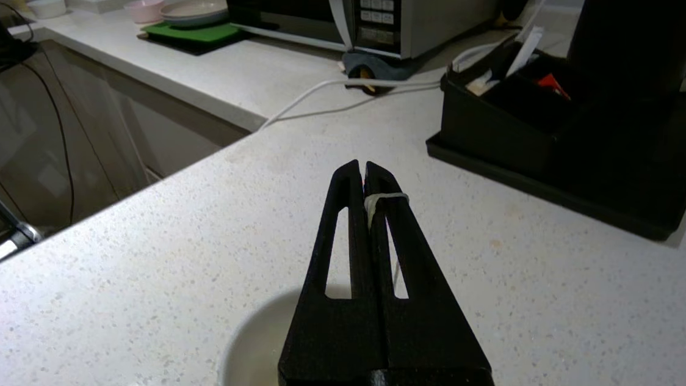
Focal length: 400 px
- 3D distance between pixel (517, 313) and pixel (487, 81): 27 cm
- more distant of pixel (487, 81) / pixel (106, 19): pixel (106, 19)
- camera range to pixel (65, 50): 124 cm
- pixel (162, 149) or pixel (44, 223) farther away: pixel (44, 223)
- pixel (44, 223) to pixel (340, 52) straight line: 134 cm
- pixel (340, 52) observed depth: 79 cm
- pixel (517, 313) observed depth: 30 cm
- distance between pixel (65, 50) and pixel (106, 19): 18 cm
